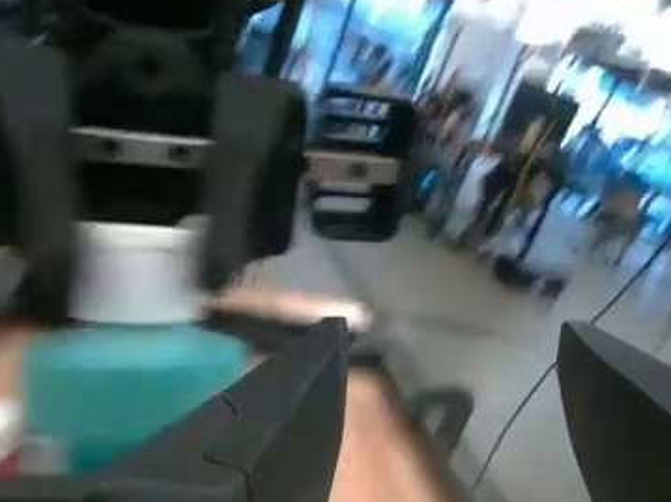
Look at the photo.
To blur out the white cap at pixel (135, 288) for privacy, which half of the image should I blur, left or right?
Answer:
left
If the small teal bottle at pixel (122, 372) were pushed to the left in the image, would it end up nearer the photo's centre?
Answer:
no
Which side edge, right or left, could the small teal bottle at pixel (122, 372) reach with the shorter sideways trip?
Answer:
left
